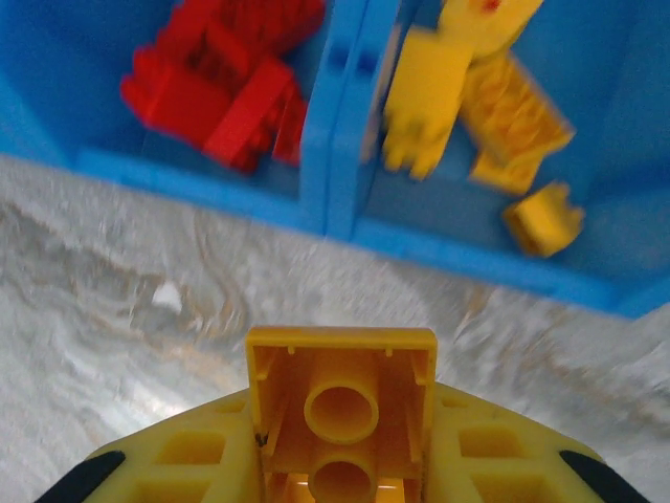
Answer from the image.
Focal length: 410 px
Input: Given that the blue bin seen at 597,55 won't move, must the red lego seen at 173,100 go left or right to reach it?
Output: Right
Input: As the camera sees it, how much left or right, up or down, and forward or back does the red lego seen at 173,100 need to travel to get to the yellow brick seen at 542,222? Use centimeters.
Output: Right: 19.2 cm, down: 6.2 cm, forward: 0.7 cm
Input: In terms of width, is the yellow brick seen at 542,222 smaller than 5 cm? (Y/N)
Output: Y
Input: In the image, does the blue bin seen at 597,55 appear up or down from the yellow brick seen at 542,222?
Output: Up
